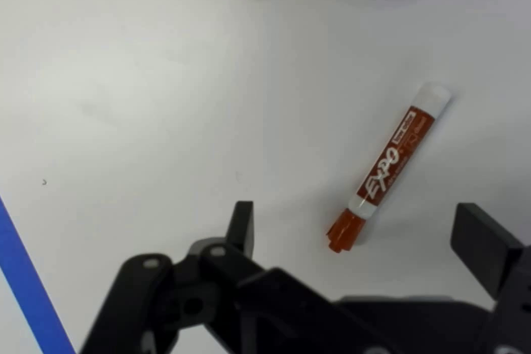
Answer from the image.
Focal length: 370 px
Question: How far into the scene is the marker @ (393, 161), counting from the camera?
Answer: 23.5 cm

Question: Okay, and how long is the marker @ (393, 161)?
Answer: 12.6 cm

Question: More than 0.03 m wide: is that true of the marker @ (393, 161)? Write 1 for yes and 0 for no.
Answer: 0

